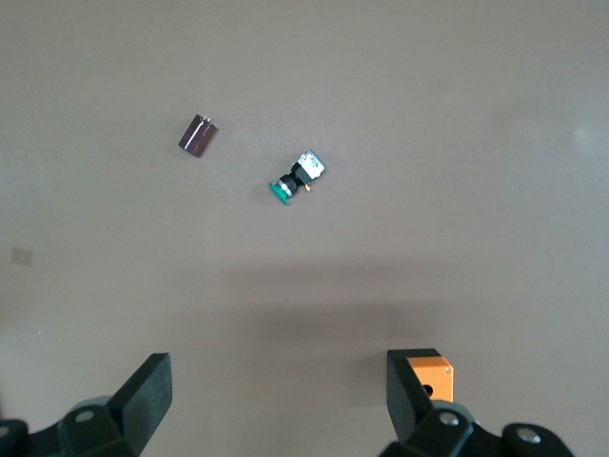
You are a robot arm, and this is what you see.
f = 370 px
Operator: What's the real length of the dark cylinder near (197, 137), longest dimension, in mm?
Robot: around 55 mm
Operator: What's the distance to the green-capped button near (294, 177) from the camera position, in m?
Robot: around 0.514 m
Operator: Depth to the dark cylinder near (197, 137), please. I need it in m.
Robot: around 0.507 m
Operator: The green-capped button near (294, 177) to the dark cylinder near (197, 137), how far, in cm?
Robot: around 14.5 cm
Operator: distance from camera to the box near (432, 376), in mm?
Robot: around 503 mm
